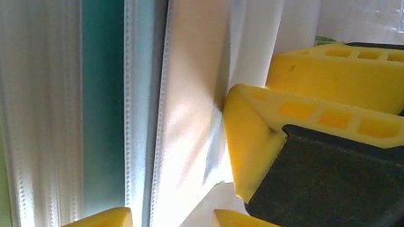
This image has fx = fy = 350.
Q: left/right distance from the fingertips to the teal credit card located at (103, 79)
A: 1.9 cm to the left
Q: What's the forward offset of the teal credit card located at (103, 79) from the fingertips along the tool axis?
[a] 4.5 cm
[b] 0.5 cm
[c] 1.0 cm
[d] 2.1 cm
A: [d]
